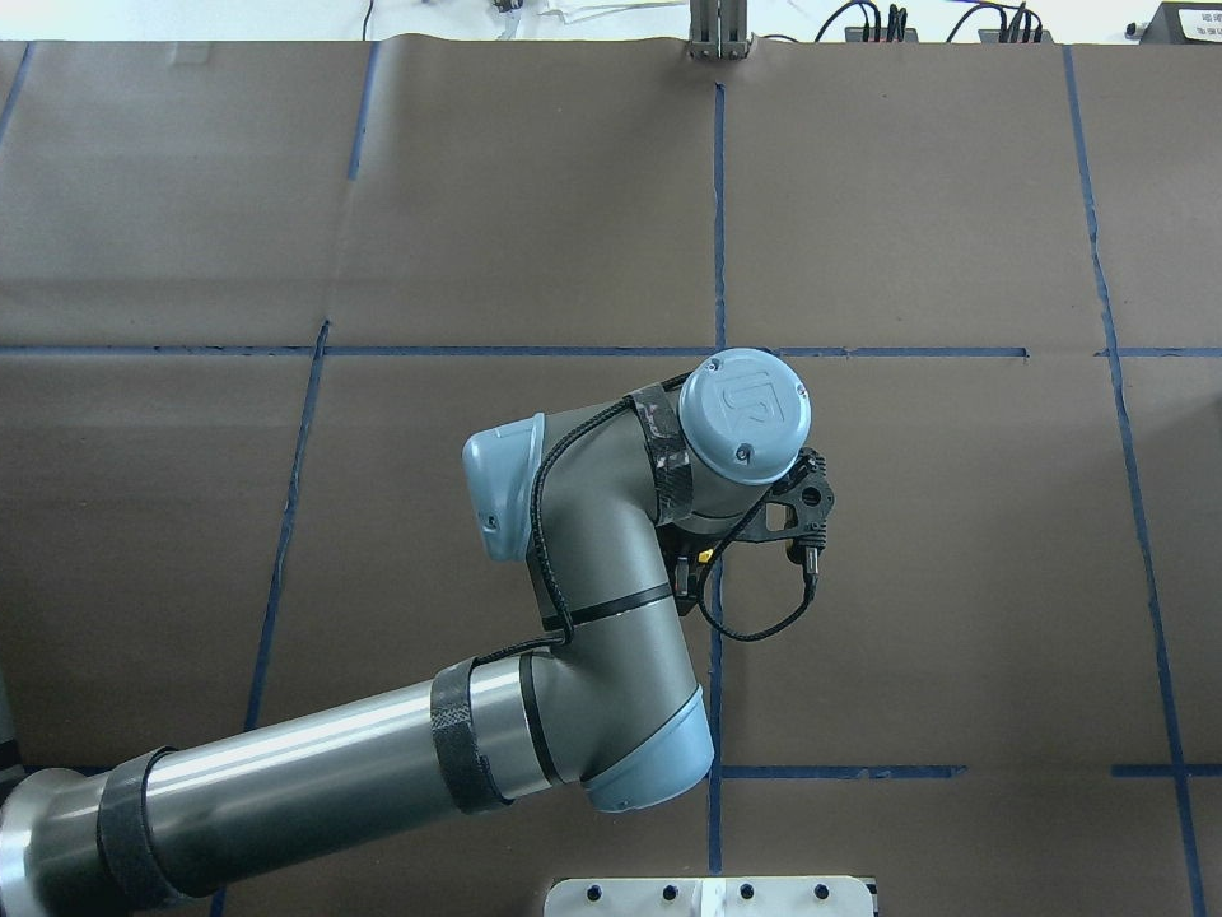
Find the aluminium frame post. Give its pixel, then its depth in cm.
(704, 22), 98.6 cm
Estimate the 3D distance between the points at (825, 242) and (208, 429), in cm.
64.3
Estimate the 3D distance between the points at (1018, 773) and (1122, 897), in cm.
12.0
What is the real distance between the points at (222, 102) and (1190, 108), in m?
1.103
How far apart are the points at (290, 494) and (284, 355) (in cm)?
15.1
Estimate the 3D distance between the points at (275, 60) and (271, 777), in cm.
89.7
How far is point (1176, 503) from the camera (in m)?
0.849
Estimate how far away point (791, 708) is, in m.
0.779
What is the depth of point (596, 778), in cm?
47.9
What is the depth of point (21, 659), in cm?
78.4
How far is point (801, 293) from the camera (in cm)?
92.8
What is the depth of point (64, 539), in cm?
82.4
